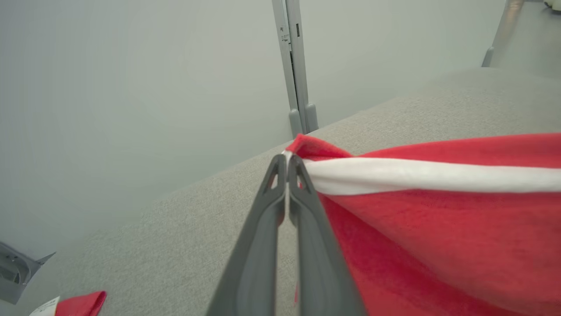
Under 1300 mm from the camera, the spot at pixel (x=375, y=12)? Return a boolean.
true
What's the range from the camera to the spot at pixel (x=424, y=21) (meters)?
0.789 m
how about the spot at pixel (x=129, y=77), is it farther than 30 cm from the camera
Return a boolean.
true
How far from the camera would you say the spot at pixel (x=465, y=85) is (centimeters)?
47.1 cm
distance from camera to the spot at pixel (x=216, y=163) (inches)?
29.3 in
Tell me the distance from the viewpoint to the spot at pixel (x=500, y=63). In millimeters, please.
1042 mm
